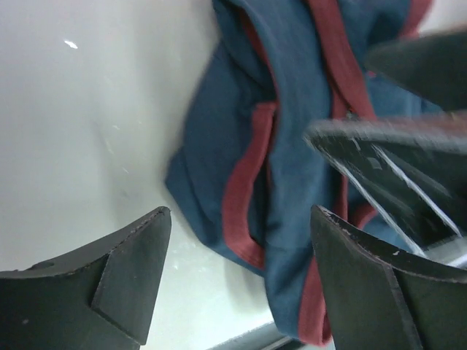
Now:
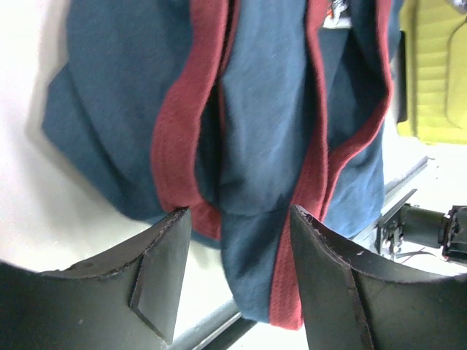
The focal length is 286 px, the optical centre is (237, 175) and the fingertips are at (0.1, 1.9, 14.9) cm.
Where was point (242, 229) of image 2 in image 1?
[280, 258]
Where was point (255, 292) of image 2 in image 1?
[288, 308]
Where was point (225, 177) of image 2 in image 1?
[269, 221]
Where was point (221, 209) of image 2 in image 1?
[266, 245]
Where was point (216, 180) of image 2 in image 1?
[264, 223]
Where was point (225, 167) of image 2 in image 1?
[269, 214]
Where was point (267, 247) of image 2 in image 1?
[299, 276]
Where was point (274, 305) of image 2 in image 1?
[302, 321]
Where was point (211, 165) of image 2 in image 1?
[261, 212]
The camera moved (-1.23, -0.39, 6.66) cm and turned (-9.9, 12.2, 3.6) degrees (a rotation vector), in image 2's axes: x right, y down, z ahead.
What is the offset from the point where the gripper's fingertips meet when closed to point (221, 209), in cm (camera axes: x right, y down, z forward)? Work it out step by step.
In image 1: (266, 245)
Lens distortion: small
Without the rotation = (266, 245) rotated by (9.9, -12.2, -3.6) degrees = (208, 194)
Shift in y = 194 − 209 = -15 px
Pixels from centre = 194 − 175 = 19 px
Depth = (focal length × move down − pixels from centre × move ahead) ÷ shift = (286 × (-0.39) − 19 × 6.66) ÷ (-15) = (-111.54 − 126.54) ÷ (-15) = -238.08 ÷ (-15) = 15.9 cm
Right of the camera = (x − centre x) × depth ÷ focal length = (221 − 237) × 15.9 ÷ 286 = -0.9 cm
Down from the camera = (y − centre y) × depth ÷ focal length = (209 − 175) × 15.9 ÷ 286 = 1.9 cm
From the fingertips = (right, down, depth) − fingertips = (-0.9, 1.9, 15.9) − (0.1, 1.9, 14.9) = (-1.0, 0.0, 1.0) cm
Between the fingers? maybe
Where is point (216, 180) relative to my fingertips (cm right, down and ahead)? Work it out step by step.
In image 1: (264, 223)
Lens distortion: small, but the shift is too small to rely on once the turn is undone
Estimated depth ≈ 14.4 cm
Right of the camera = (x − centre x) × depth ÷ focal length = (216 − 237) × 14.4 ÷ 286 = -1.1 cm
Down from the camera = (y − centre y) × depth ÷ focal length = (180 − 175) × 14.4 ÷ 286 = 0.3 cm
From the fingertips = (right, down, depth) − fingertips = (-1.1, 0.3, 14.4) − (0.1, 1.9, 14.9) = (-1.2, -1.6, -0.5) cm
Between the fingers? maybe
